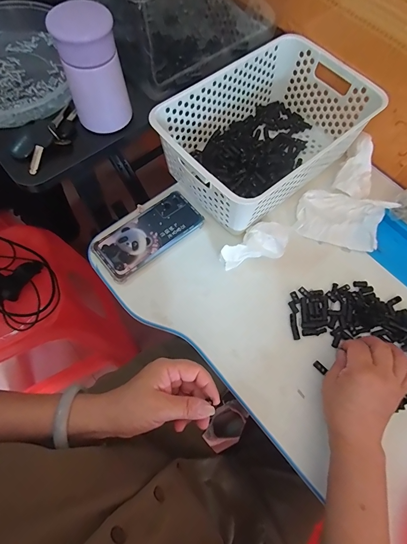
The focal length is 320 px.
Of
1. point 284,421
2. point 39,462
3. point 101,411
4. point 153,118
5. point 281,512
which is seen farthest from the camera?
point 281,512

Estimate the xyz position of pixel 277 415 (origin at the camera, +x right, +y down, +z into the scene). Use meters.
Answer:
(0.095, 0.182, 0.402)

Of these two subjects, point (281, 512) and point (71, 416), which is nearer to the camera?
point (71, 416)

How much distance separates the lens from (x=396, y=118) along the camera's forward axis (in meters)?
0.503

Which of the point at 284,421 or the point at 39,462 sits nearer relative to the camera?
the point at 39,462

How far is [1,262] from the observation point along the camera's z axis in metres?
0.667

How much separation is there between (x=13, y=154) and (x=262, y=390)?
45.9 cm

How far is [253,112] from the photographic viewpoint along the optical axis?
0.604 meters

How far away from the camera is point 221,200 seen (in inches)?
17.06

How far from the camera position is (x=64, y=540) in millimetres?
220

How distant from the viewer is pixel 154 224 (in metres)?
0.491

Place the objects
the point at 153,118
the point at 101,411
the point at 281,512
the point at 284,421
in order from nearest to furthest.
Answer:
the point at 101,411, the point at 284,421, the point at 153,118, the point at 281,512

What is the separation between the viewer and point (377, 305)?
0.456 metres

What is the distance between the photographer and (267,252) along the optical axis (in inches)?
18.41

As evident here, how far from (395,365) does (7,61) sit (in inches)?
27.56

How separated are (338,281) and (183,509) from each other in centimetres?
35.1

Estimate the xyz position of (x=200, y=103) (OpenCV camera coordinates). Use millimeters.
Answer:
(-4, -267, 500)

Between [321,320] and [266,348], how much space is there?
0.088m

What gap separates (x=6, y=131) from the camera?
1.459 feet

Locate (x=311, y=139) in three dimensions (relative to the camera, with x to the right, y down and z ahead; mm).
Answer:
(202, -248, 590)

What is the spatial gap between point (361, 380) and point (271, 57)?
531mm

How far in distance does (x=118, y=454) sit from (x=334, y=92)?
24.61 inches

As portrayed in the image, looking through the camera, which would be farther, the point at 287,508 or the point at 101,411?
the point at 287,508
